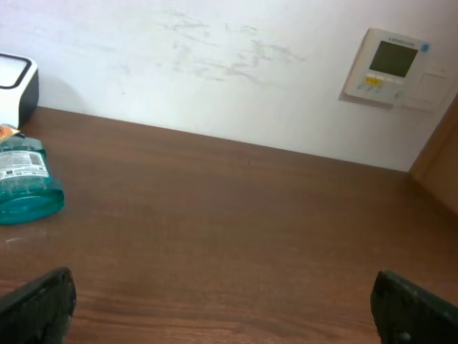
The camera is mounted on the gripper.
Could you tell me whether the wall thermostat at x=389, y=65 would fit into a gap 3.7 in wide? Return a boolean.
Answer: False
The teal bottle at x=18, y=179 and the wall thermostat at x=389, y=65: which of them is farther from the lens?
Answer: The wall thermostat
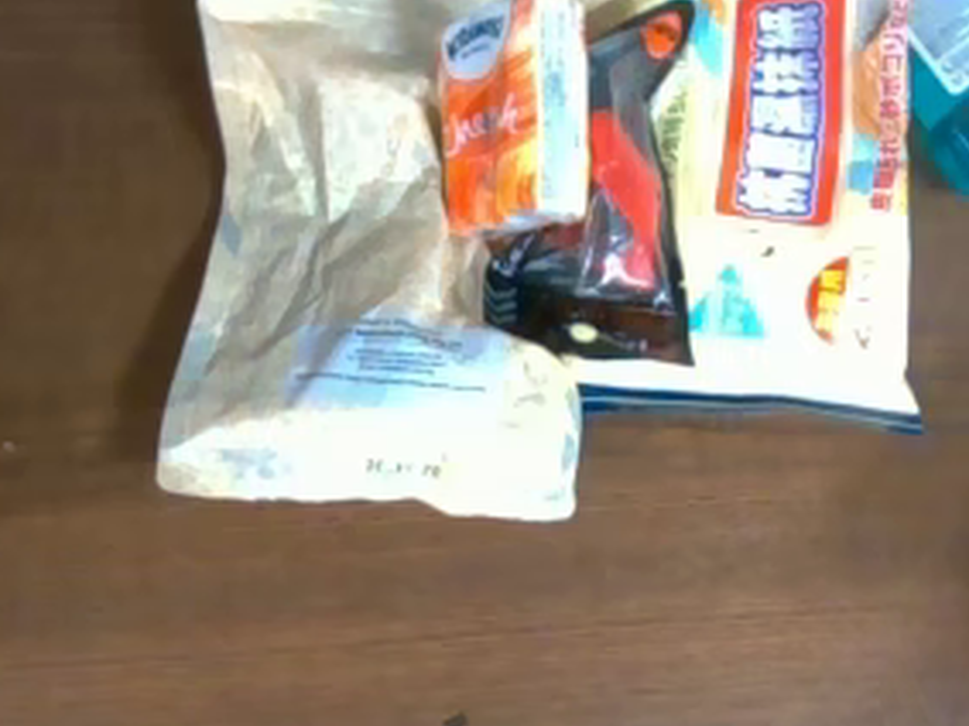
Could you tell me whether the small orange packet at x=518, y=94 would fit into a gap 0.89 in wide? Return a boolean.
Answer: False
